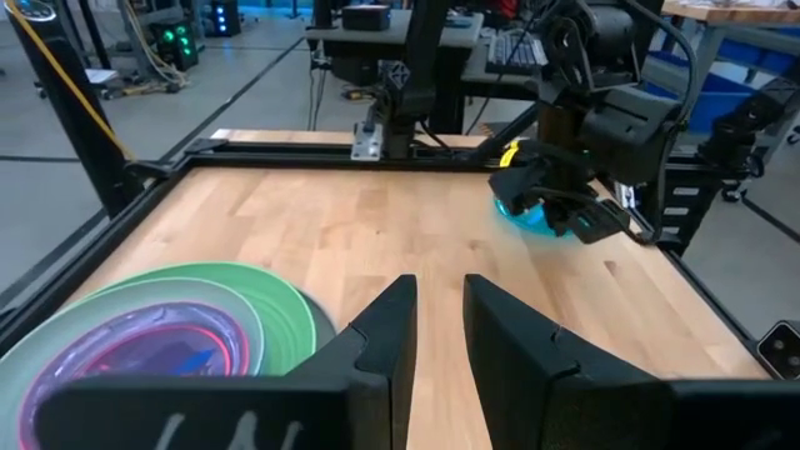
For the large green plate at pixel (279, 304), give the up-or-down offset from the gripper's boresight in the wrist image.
Down: 148 mm.
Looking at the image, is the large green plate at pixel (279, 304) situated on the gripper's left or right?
Left.
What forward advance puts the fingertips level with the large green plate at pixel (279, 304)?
Approx. 248 mm.
